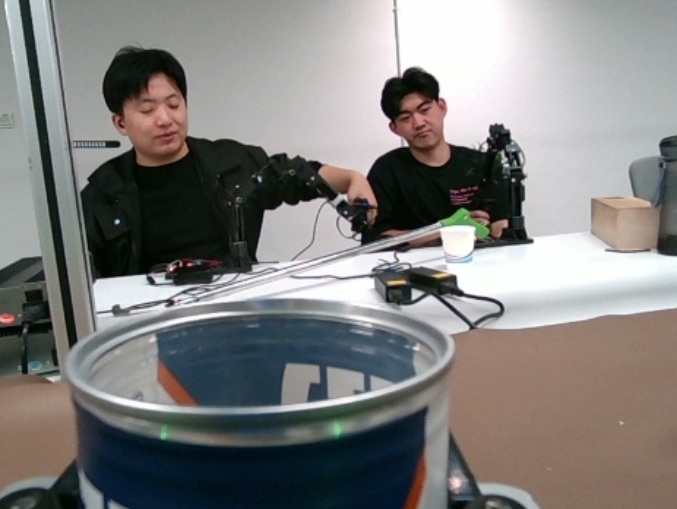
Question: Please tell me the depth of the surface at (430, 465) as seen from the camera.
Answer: Roughly 0.11 m from the viewpoint.

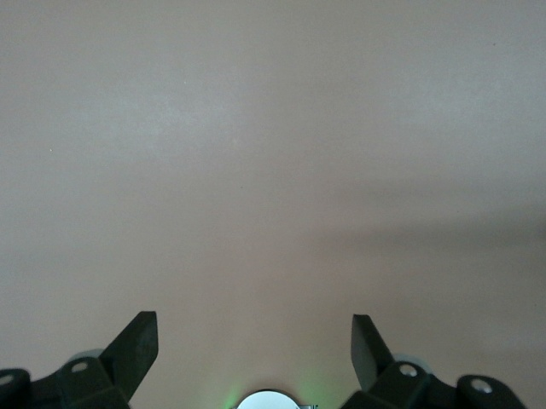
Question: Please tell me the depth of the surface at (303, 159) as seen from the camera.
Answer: Roughly 0.62 m from the viewpoint.

